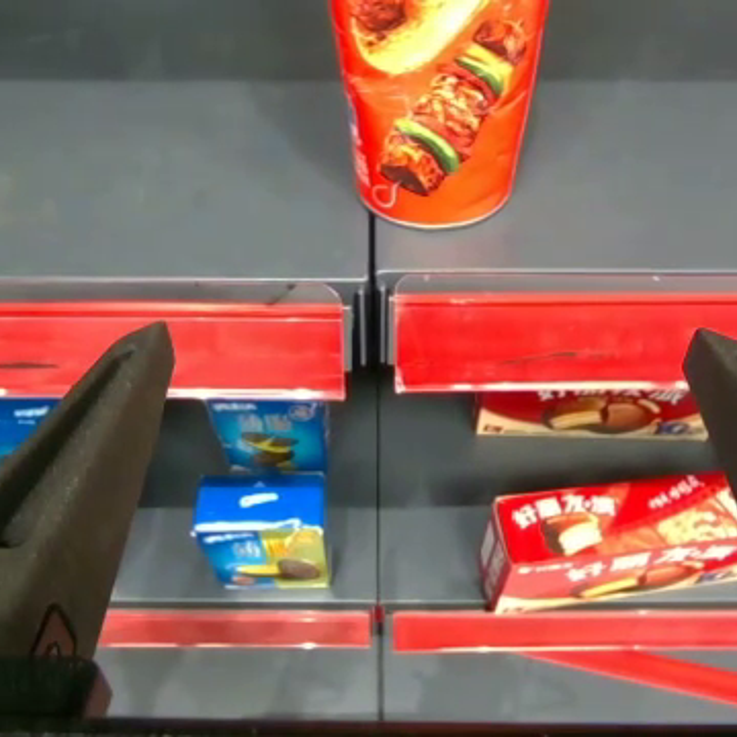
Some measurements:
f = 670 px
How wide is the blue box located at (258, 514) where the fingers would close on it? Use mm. 87 millimeters
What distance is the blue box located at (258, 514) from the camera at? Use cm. 45.4 centimeters
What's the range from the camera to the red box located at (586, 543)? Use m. 0.463 meters
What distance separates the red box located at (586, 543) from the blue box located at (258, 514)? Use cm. 22.6 centimeters
